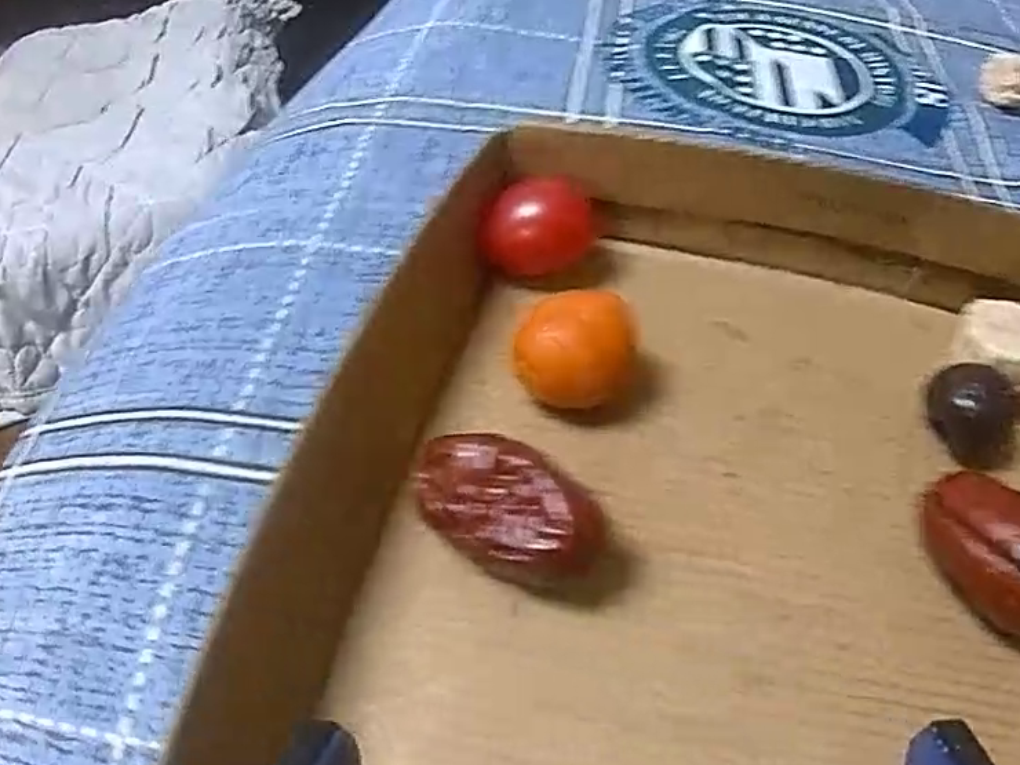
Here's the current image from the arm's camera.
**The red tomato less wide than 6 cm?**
yes

